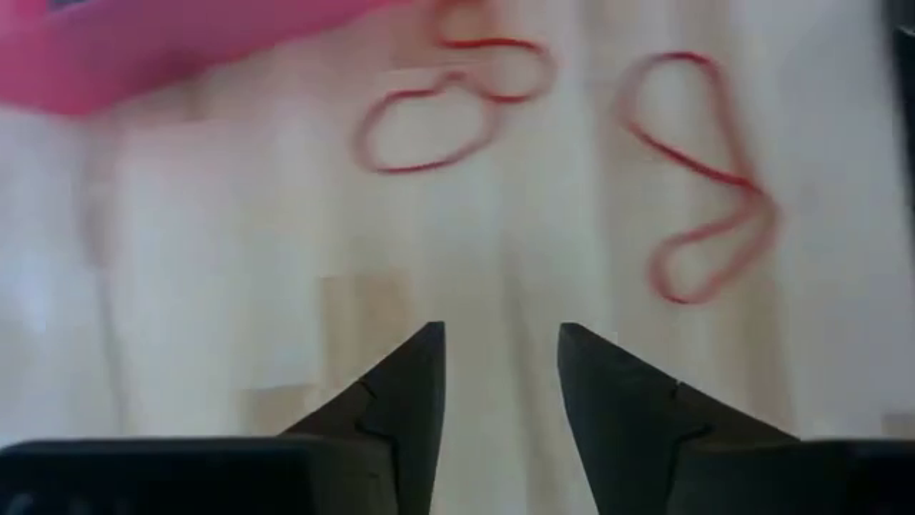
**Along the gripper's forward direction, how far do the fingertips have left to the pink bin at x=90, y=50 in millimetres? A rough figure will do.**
approx. 94 millimeters

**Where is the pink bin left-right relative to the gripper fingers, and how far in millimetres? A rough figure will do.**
left: 151 millimeters

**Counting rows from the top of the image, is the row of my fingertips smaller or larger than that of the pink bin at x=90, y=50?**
larger

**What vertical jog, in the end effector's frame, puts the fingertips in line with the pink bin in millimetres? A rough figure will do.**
up: 71 millimeters

